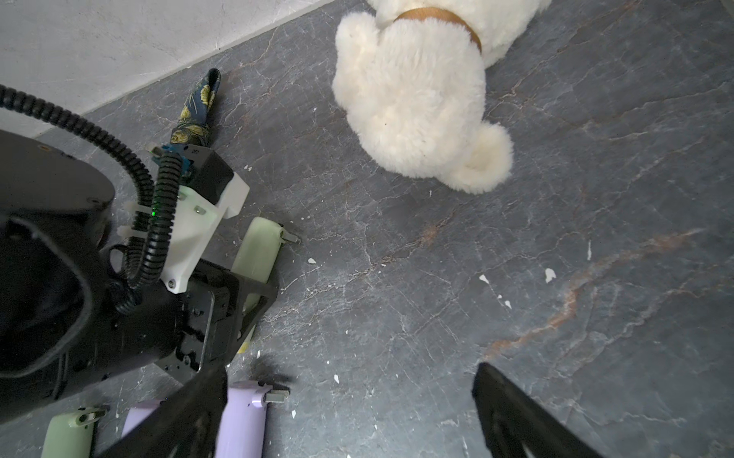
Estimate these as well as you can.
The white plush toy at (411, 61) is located 17.6 centimeters from the end effector's fingertips.
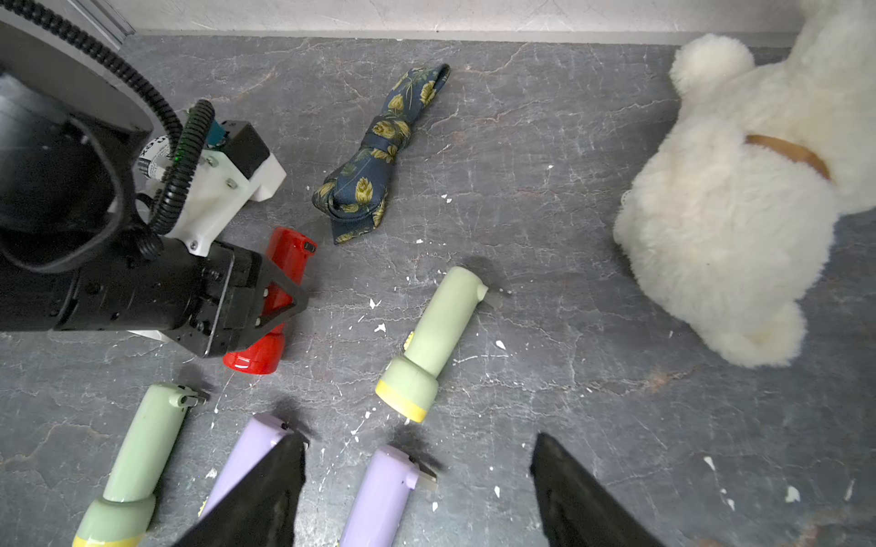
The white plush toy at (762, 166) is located 23.6 centimeters from the end effector's fingertips.
